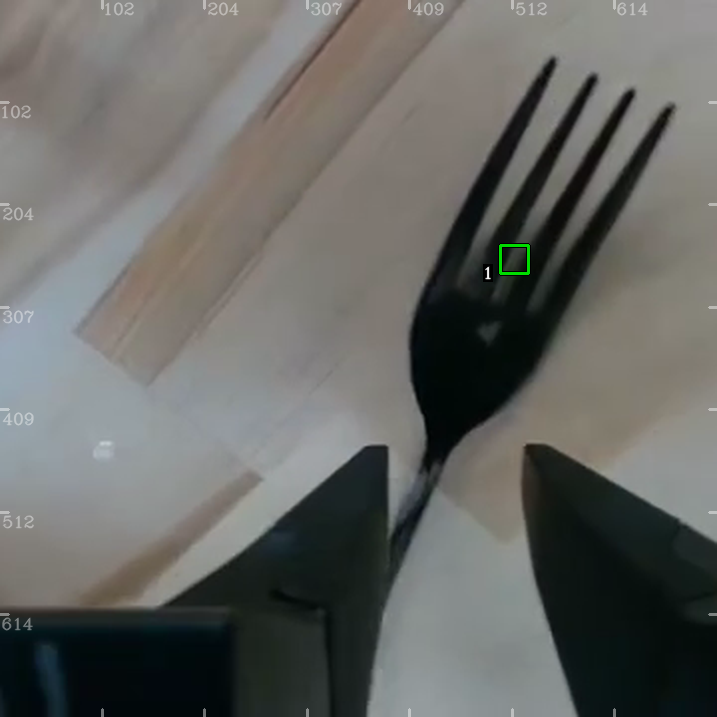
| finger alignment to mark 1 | right 0.9 cm, then up 3.5 cm |
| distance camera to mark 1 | 10.8 cm |
